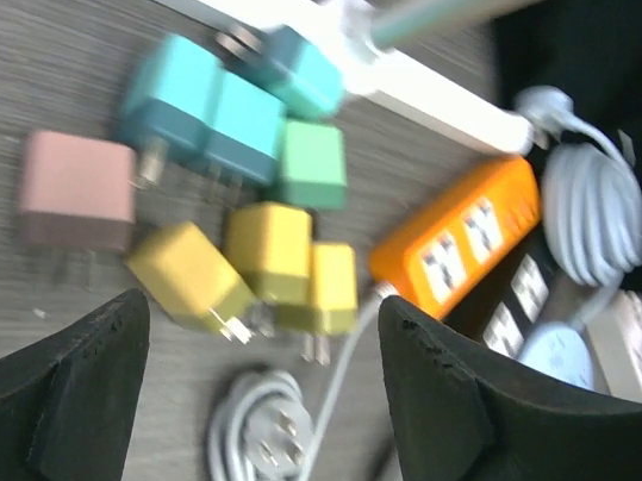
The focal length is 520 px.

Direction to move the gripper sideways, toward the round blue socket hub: right.
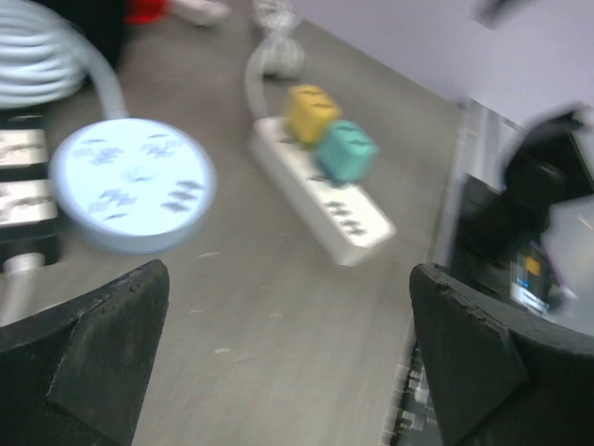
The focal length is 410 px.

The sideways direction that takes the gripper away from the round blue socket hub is right.
